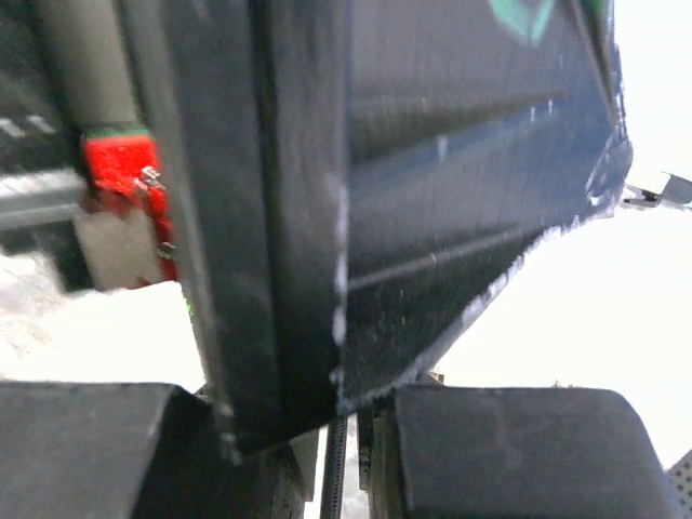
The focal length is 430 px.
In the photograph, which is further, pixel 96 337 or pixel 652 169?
pixel 652 169

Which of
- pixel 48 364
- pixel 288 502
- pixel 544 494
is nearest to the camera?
pixel 544 494

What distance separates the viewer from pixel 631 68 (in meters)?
0.19

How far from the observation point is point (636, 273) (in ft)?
0.59

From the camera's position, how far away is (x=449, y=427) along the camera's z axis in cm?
3.2

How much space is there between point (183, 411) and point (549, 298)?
0.17 meters

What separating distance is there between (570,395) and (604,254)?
17.2cm

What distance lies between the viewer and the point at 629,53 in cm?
18.8

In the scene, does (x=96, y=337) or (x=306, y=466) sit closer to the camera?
(x=306, y=466)

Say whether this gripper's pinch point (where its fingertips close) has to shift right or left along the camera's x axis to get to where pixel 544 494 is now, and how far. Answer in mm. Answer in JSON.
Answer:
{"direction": "right", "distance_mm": 19}

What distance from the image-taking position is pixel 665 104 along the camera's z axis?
188 millimetres

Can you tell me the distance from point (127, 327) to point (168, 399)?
14.8 cm

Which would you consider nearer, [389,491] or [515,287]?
[389,491]

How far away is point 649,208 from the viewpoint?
18.4cm

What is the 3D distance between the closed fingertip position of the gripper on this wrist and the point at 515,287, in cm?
7.7

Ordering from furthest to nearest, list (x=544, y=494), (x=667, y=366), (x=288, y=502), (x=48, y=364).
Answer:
(x=667, y=366) > (x=48, y=364) > (x=288, y=502) > (x=544, y=494)

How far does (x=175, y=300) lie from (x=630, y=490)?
0.16 meters

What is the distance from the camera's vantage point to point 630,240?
0.598 feet

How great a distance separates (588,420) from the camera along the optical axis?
33 millimetres

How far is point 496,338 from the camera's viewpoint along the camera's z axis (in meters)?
0.17

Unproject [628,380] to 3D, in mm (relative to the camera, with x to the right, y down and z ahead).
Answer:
(116, 52, 178)

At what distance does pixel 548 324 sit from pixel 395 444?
0.544ft

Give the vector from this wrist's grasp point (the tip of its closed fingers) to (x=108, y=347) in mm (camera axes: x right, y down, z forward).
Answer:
(-88, 16, 11)

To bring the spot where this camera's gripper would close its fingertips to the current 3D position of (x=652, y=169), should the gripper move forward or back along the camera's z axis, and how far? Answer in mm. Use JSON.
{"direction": "forward", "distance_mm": 36}

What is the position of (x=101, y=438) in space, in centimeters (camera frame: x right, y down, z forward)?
(-1.9, 1.4, 3.2)

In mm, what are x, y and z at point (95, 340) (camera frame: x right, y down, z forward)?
(-98, 32, 160)
